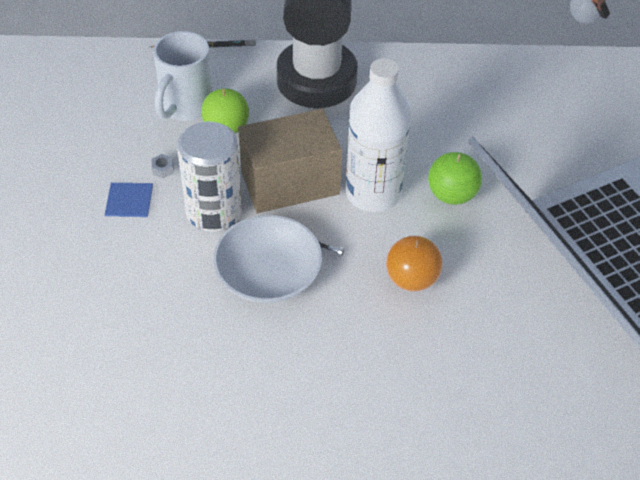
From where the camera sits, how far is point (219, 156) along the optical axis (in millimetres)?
1089

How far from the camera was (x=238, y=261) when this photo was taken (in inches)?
45.13

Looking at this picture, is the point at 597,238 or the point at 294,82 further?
the point at 294,82

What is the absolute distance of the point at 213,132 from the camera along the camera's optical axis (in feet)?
3.646

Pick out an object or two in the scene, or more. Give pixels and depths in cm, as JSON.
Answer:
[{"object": "mug", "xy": [185, 81], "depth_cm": 124.3}, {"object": "bowl", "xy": [267, 258], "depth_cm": 115.2}]

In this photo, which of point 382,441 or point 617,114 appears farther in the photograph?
point 617,114

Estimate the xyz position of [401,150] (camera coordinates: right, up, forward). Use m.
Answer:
(0.092, 0.101, 1.138)

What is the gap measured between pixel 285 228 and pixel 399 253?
0.144 metres

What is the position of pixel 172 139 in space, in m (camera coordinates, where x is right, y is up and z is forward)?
(-0.186, 0.127, 1.273)

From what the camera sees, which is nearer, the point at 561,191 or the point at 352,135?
the point at 352,135

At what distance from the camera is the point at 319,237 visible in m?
1.178

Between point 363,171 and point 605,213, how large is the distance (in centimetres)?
29.4

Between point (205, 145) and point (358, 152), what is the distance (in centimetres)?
17.3

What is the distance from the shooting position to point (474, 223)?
119.5 cm

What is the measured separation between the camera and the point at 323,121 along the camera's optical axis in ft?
3.894

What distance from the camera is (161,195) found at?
1214 millimetres

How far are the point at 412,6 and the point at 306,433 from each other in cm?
165.8

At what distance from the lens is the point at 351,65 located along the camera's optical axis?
1315mm
